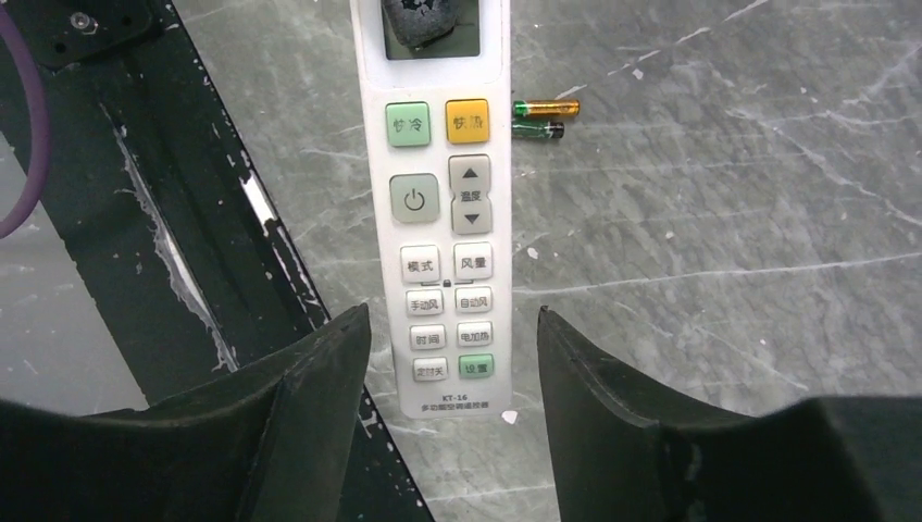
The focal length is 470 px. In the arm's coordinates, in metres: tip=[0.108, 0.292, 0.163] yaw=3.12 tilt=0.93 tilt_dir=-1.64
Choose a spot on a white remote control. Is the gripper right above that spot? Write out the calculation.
White remote control: pixel (440, 218)
Spot straight below the gripper: (451, 317)
Offset right in the picture: about -0.003 m
Offset up in the picture: about 0.028 m
Picture right, in the arm's axes = (cos(yaw), sin(yaw)) = (cos(3.12), sin(3.12)) = (-1.000, 0.022)
Picture up, in the arm's axes = (-sin(yaw), cos(yaw)) = (-0.022, -1.000)
Move = offset right * picture right + offset up * picture up = -0.003 * (-1.000, 0.022) + 0.028 * (-0.022, -1.000) = (0.002, -0.028) m
Target = tip + move = (0.108, 0.292) + (0.002, -0.028) = (0.110, 0.264) m
Distance to move = sqrt(0.002^2 + (-0.028)^2) = 0.028 m
Lined up (within 0.02 m)? 0.028 >= 0.02, so no
